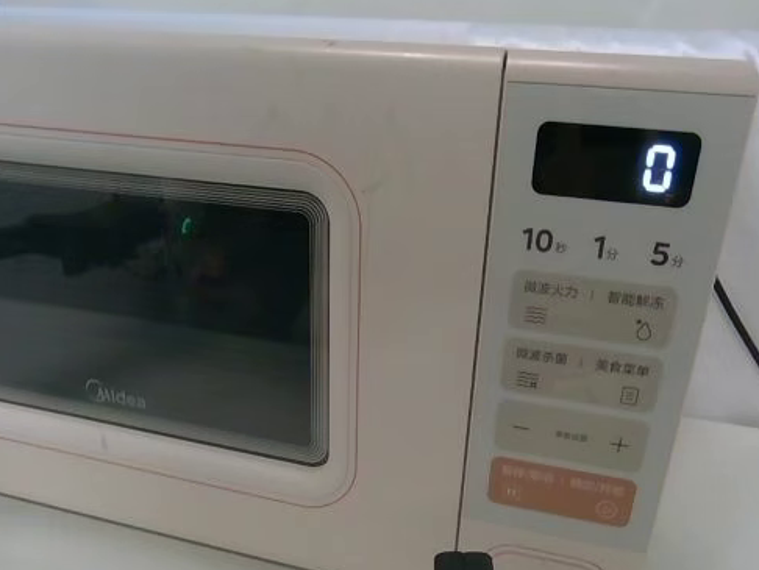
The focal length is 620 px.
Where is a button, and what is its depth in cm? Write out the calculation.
Location: (594, 439)
Edge pixels: (497, 424), (644, 447)
Apparent size = √((644 - 497)² + (447 - 424)²) = 149 px
Actual size ≈ 5.8 cm
Depth = focal length · actual size / apparent size = 620 · 5.8 / 149 = 24.1 cm
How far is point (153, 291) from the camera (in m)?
0.28
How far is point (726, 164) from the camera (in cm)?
19.9
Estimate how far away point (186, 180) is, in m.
0.25
